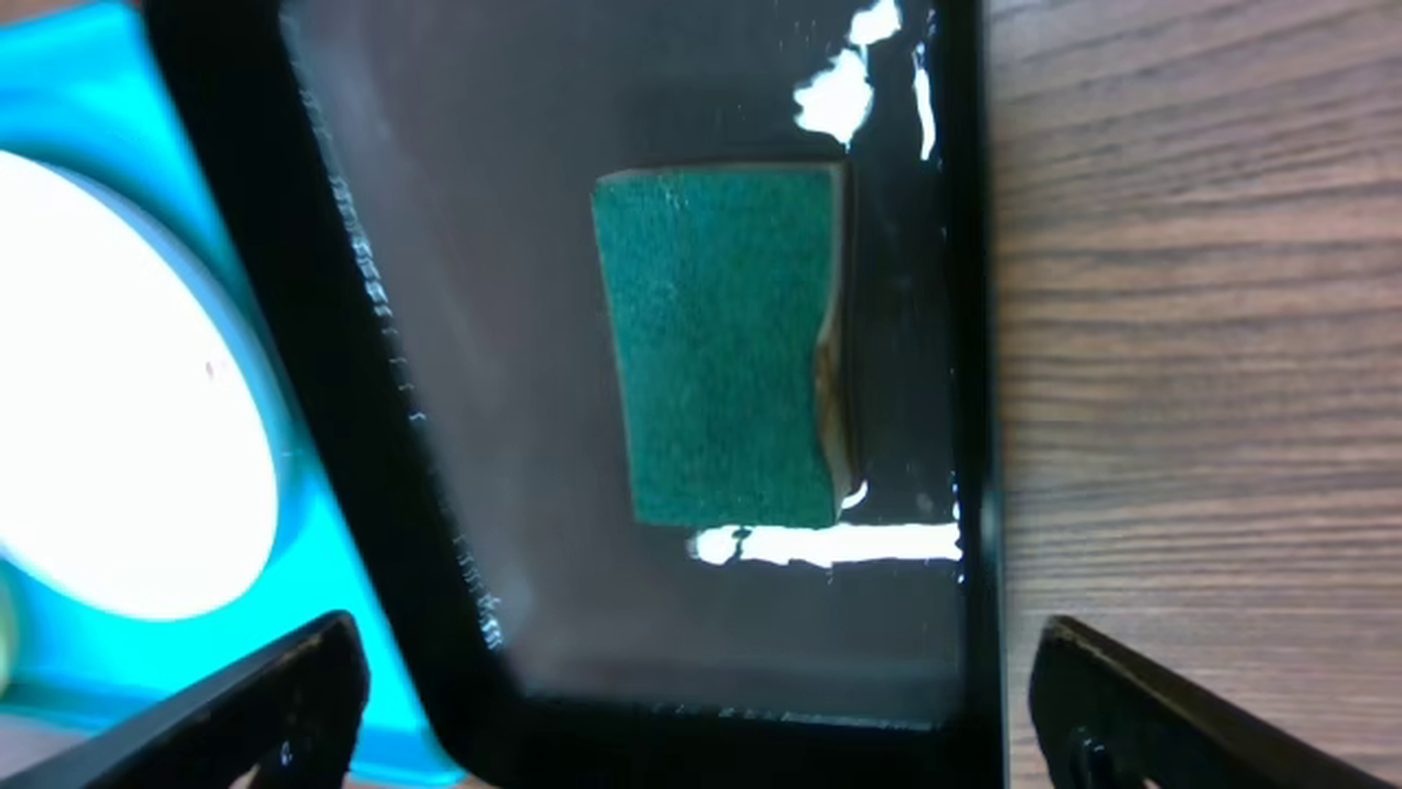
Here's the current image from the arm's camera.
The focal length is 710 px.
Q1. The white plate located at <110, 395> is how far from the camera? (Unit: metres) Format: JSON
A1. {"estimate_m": 0.269}

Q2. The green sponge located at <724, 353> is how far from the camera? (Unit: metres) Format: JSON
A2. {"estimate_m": 0.172}

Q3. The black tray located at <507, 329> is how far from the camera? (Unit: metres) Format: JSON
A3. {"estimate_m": 0.216}

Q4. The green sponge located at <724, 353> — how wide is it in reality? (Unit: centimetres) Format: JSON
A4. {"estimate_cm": 4.9}

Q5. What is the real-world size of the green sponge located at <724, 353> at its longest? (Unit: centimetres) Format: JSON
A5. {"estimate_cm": 9.1}

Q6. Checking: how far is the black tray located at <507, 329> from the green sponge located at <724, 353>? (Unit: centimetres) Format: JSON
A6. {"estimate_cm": 7.8}

